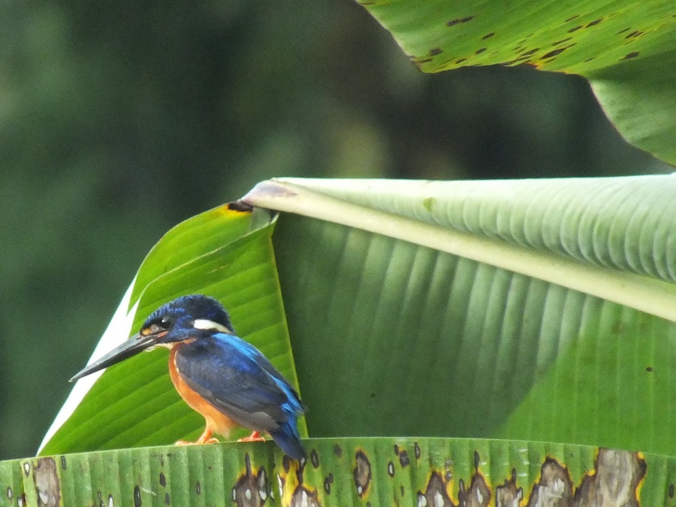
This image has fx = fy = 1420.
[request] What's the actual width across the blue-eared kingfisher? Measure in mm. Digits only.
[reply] 55
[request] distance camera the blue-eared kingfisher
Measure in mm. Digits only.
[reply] 638
